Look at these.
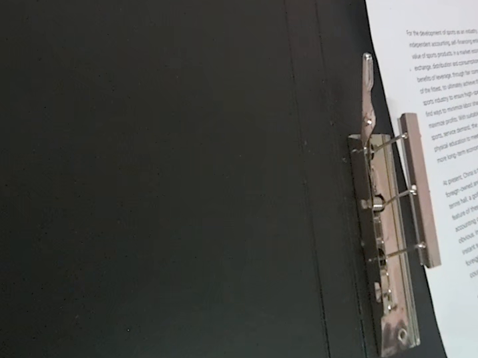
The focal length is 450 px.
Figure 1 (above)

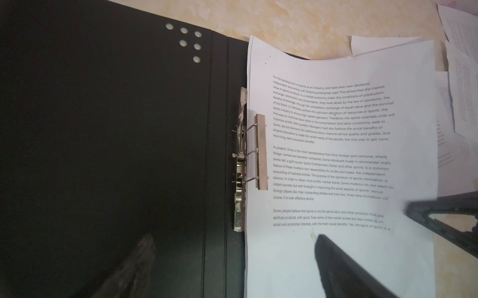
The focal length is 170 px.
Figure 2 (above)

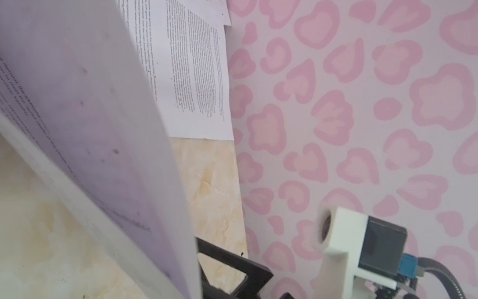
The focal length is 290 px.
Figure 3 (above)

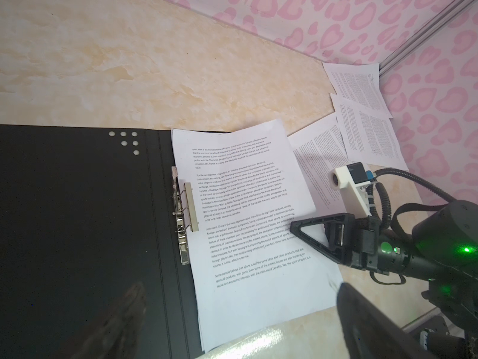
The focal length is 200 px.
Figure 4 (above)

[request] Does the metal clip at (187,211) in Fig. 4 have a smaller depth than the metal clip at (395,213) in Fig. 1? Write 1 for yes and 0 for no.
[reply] 0
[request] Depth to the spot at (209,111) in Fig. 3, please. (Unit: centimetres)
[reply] 46.0 centimetres.
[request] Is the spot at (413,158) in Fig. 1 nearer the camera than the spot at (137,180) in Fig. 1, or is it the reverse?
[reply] The spot at (137,180) in Fig. 1.
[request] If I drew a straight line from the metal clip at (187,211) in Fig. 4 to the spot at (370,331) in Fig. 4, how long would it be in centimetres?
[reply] 25.1 centimetres.
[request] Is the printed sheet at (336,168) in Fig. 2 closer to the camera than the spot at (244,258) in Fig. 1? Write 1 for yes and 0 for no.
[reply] 0
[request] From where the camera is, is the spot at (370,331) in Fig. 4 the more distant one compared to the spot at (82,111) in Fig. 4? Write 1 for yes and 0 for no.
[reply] 0
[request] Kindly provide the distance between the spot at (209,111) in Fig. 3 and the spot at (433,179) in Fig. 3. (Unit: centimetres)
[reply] 35.9 centimetres.
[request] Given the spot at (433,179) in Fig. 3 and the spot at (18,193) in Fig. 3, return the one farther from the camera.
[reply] The spot at (433,179) in Fig. 3.
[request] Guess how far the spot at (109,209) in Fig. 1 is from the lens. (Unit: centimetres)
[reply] 16.1 centimetres.
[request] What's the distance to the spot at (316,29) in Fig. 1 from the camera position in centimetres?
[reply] 21.3 centimetres.
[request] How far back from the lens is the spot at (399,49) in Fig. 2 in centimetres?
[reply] 22.7 centimetres.
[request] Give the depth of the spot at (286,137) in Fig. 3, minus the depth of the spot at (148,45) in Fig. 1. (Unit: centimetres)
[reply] 40.2 centimetres.
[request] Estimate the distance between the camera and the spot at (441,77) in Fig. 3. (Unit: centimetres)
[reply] 49.1 centimetres.
